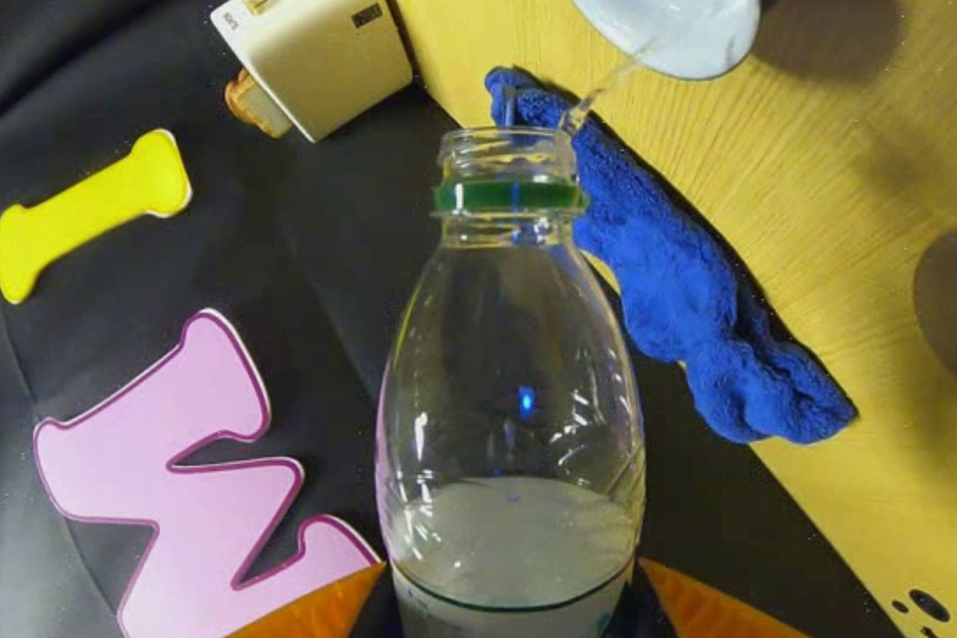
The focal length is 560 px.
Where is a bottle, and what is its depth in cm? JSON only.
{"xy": [508, 470], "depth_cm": 9.9}
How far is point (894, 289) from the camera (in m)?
0.21
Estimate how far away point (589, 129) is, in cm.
34.2
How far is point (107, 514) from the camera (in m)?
0.40
